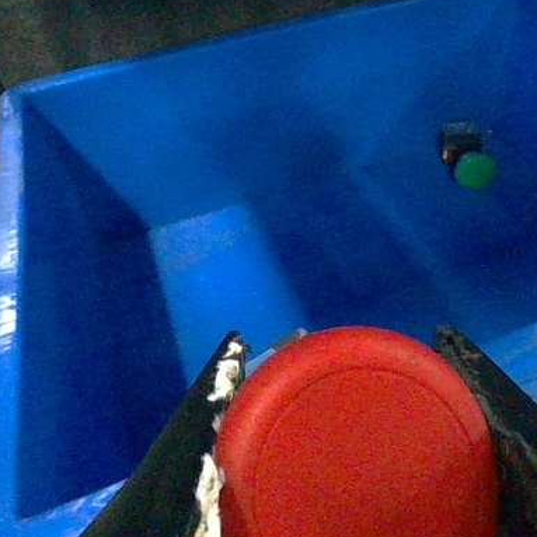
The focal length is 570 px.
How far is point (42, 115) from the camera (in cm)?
41.6
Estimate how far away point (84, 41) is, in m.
0.42
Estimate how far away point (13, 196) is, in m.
0.32
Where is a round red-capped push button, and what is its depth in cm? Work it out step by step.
Position in the image: (355, 440)
Endpoints: (219, 436), (491, 436)
Apparent size = 491 - 219 = 272 px
Actual size: about 3.6 cm
Depth = focal length * actual size / apparent size = 570 * 3.6 / 272 = 7.5 cm
